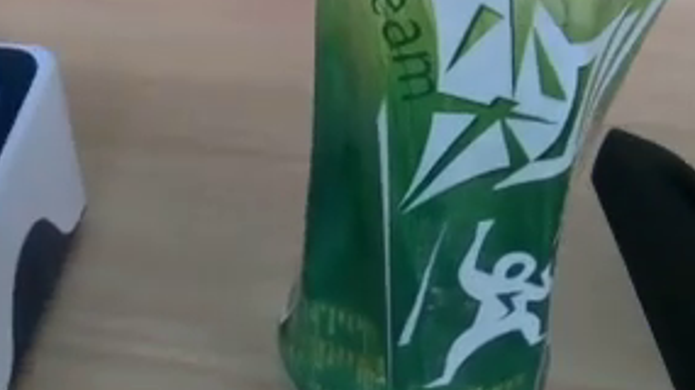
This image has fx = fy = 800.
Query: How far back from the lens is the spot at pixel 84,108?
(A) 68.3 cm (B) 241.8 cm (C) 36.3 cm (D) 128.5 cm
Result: C
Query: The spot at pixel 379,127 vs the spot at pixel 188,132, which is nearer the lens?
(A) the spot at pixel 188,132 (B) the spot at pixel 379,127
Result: B
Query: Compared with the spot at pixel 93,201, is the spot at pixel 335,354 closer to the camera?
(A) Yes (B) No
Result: A
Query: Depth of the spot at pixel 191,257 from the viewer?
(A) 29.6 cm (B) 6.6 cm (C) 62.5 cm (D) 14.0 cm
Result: A
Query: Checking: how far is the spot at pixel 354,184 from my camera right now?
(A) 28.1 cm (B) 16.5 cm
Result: B
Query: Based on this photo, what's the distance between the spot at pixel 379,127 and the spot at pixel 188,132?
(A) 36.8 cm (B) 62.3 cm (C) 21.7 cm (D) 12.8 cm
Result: C
